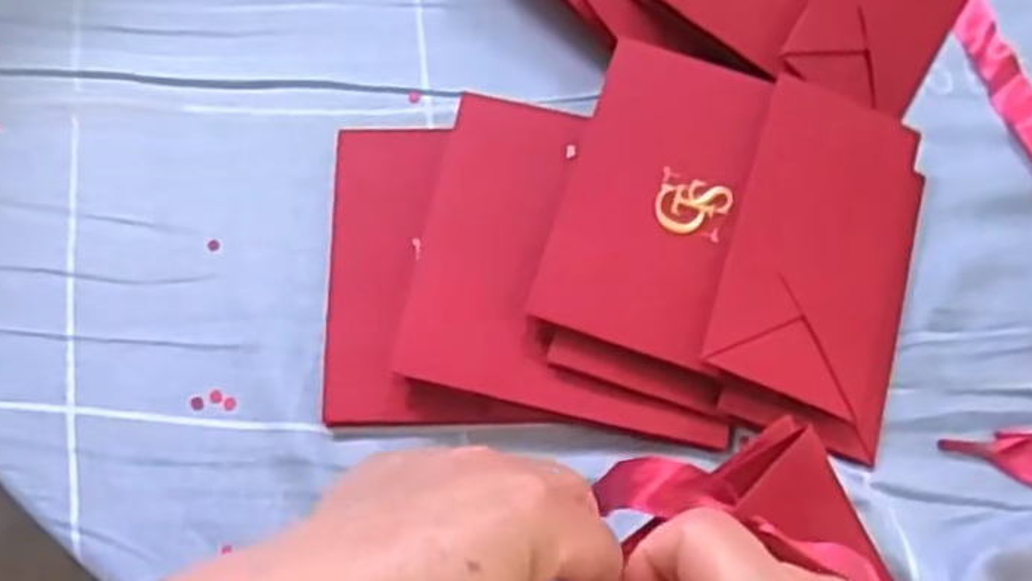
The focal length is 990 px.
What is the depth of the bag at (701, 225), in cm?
42.2
